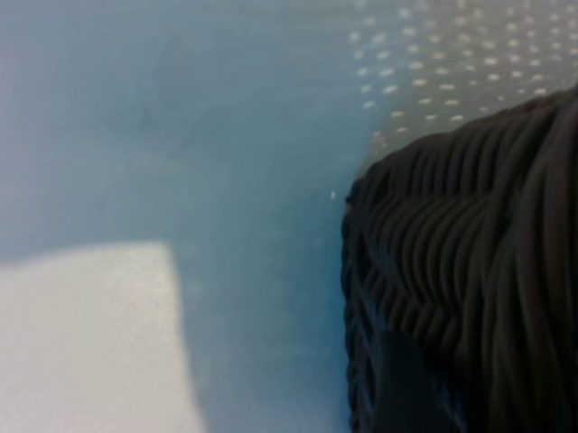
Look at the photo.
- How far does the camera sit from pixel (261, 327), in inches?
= 5.6
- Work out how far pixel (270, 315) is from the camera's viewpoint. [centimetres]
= 14.2
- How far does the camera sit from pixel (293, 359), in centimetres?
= 14.9
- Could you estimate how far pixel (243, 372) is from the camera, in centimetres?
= 14.2
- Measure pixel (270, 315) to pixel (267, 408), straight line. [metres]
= 0.032
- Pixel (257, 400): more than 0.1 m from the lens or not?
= yes
